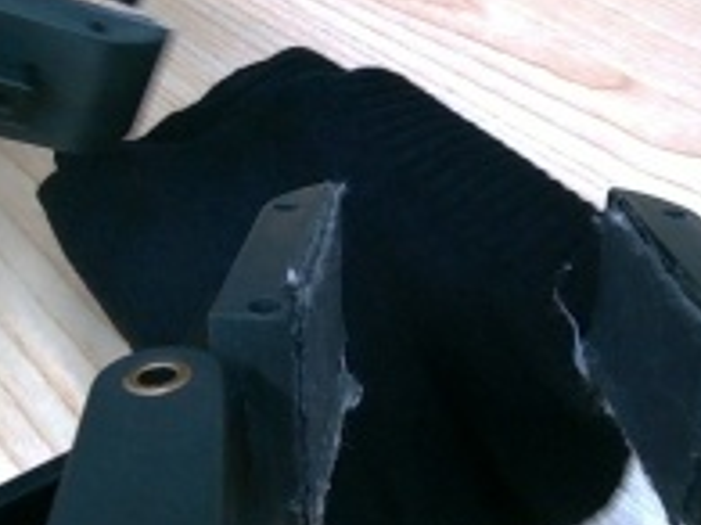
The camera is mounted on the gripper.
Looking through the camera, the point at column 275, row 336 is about 3 inches away.
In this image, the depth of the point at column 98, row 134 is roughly 5 inches.
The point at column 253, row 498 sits 3 inches from the camera.
